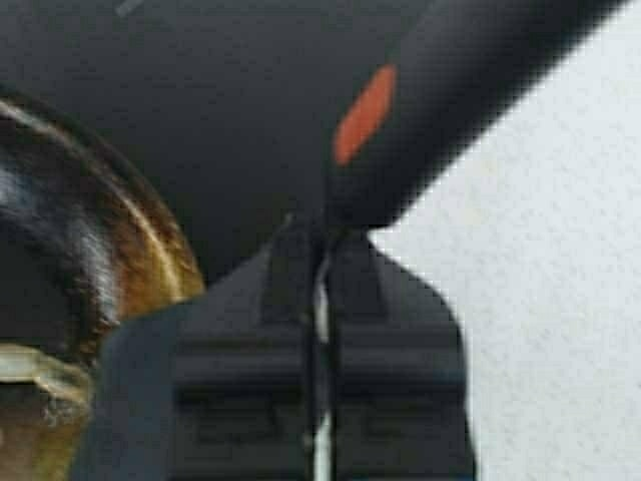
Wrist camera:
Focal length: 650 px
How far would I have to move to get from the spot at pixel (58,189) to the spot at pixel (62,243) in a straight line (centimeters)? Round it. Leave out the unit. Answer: 2
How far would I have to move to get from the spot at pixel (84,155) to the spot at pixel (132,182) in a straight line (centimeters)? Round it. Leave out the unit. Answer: 2
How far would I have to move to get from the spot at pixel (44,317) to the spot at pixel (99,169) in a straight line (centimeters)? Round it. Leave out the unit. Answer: 6
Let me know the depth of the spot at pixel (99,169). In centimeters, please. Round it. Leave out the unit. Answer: 23
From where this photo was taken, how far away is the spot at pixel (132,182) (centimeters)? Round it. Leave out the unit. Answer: 23
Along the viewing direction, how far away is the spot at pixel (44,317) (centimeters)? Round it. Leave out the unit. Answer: 25
